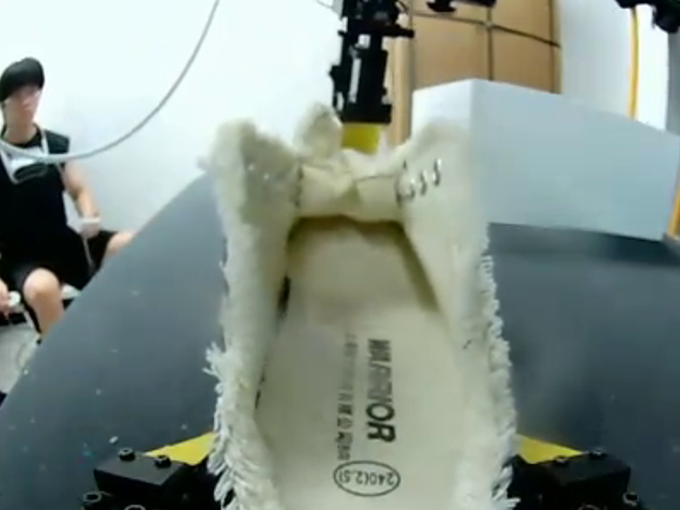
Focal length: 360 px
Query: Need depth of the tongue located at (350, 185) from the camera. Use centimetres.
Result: Roughly 17.6cm
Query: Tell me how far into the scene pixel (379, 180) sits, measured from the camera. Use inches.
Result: Roughly 6.8in
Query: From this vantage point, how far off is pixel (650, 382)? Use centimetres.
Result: Roughly 12.7cm
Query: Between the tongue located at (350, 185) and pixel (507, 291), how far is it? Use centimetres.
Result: Roughly 12.5cm
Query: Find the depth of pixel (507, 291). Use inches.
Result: Roughly 8.5in
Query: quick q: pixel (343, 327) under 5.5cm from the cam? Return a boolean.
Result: False
